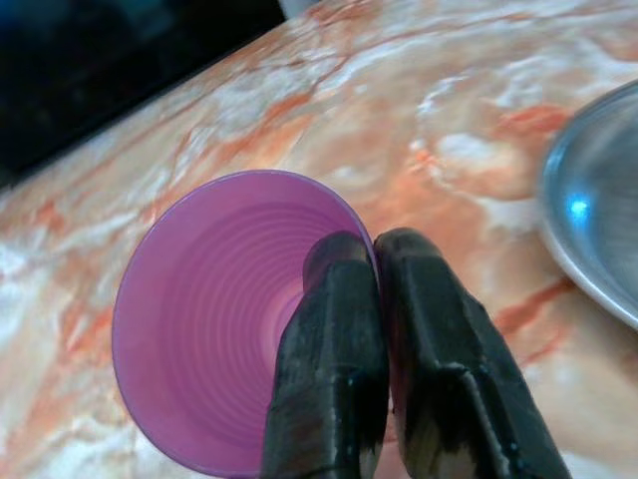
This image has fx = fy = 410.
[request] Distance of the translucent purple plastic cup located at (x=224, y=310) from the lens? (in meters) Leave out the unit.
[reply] 0.150
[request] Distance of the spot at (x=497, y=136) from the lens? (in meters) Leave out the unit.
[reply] 0.288
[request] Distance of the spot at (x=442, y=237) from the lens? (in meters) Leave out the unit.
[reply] 0.242
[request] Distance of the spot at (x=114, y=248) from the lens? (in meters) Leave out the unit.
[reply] 0.390
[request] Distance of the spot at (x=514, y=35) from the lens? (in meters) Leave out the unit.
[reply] 0.388
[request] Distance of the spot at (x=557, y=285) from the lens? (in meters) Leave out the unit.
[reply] 0.193
